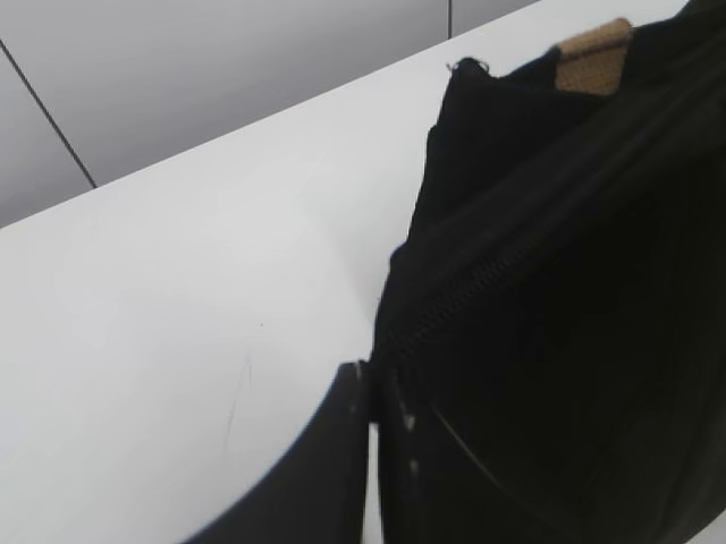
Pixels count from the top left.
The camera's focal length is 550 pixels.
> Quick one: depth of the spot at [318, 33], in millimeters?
552 millimeters.
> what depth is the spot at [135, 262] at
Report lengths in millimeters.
Roughly 386 millimeters.
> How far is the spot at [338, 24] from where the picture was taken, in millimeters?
About 556 millimeters from the camera.
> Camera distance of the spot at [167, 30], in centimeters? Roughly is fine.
Its depth is about 48 centimeters.
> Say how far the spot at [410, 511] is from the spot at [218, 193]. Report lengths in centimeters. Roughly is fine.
Estimated: 38 centimeters.
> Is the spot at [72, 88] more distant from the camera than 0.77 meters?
No
